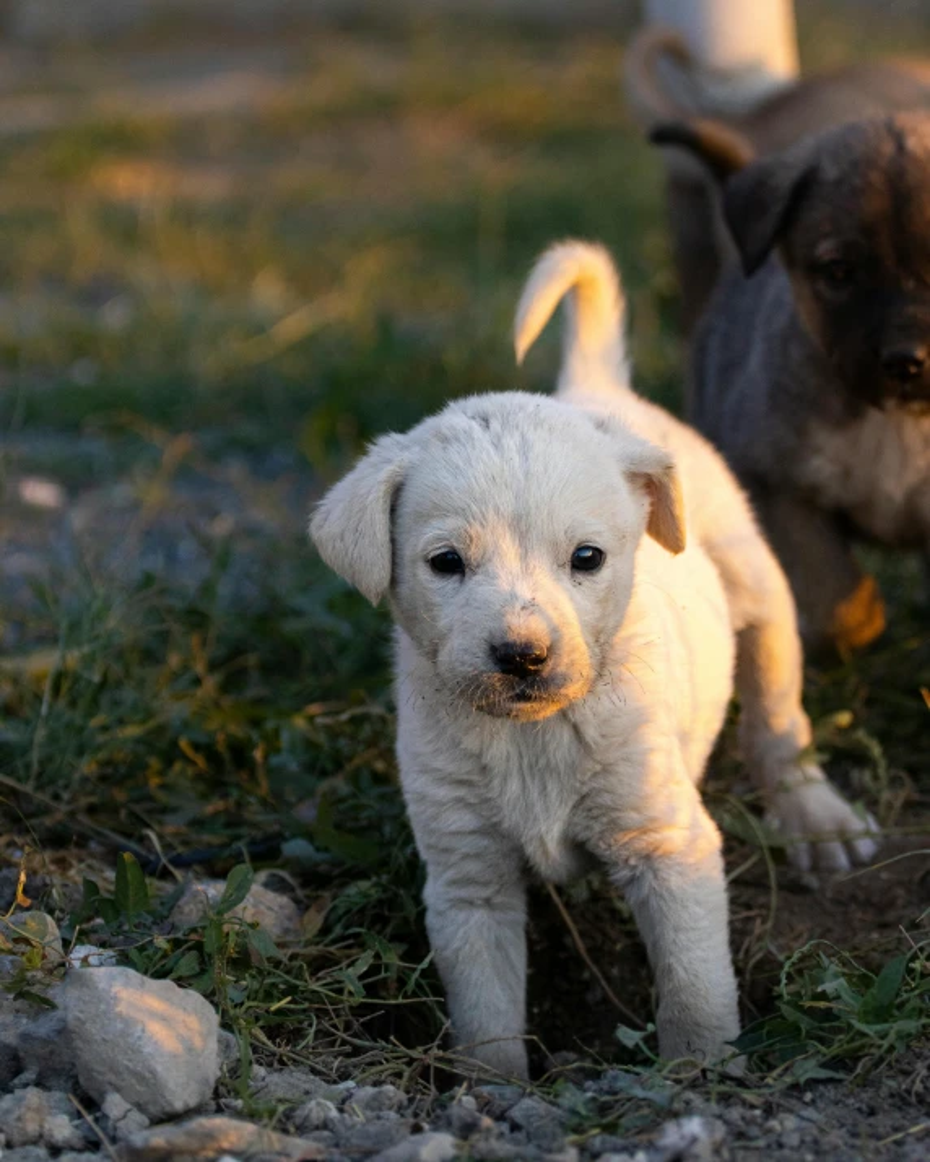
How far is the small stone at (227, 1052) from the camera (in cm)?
270.9
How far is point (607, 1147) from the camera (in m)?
2.45
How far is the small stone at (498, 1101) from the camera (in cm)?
271.1
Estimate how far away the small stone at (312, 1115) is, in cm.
255.5
